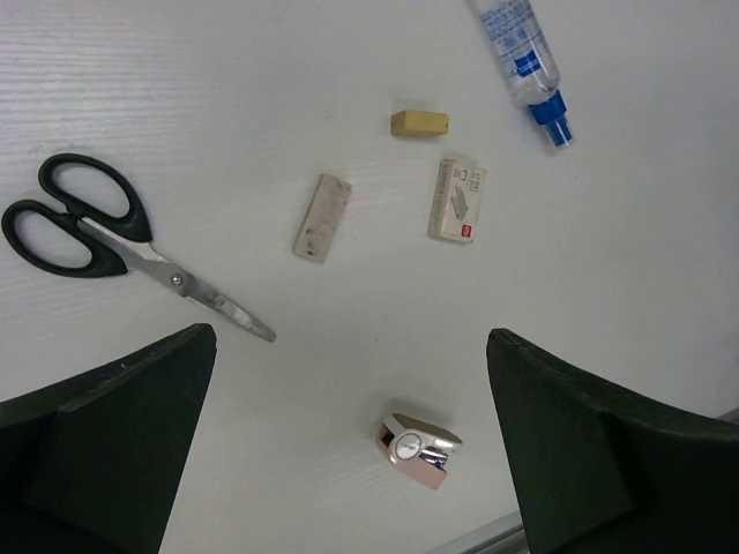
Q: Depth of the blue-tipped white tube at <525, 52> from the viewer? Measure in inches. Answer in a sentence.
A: The blue-tipped white tube at <525, 52> is at a depth of 12 in.
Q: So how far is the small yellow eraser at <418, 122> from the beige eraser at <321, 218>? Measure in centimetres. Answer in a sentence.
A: The distance of the small yellow eraser at <418, 122> from the beige eraser at <321, 218> is about 9 cm.
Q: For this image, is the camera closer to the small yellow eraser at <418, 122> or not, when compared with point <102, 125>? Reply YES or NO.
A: NO
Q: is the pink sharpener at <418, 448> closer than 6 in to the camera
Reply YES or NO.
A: NO
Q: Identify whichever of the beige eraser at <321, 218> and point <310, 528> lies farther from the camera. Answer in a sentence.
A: When the beige eraser at <321, 218> and point <310, 528> are compared by camera distance, the farther is point <310, 528>.
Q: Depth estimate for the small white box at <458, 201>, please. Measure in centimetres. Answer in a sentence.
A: The range from the camera to the small white box at <458, 201> is 31 cm.
